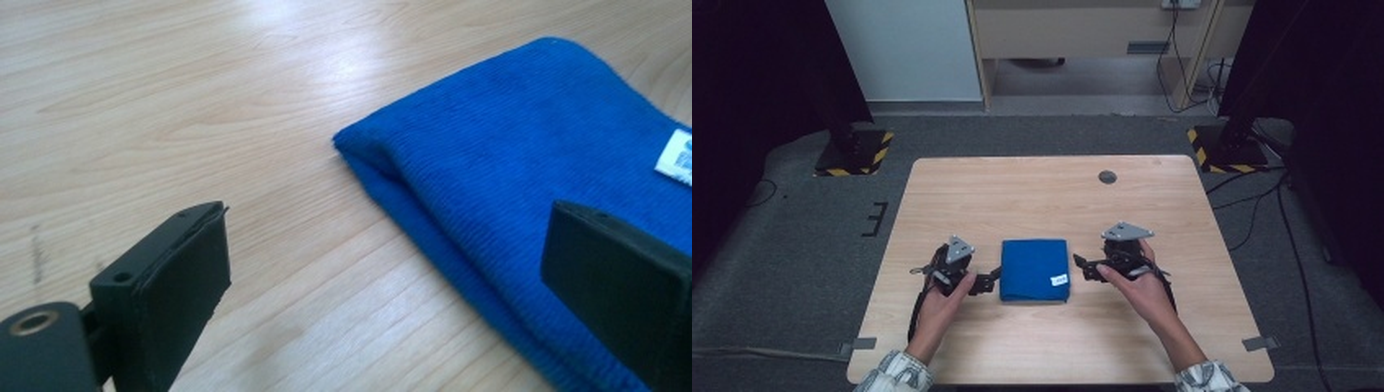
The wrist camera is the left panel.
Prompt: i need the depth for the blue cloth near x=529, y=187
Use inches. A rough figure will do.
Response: 6 in

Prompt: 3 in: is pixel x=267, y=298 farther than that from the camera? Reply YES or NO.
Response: YES

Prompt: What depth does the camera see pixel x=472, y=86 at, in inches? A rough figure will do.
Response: 7 in

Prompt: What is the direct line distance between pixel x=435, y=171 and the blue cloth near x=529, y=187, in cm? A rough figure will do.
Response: 4 cm

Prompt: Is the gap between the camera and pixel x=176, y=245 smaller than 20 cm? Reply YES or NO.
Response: YES

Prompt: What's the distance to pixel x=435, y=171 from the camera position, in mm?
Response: 143 mm

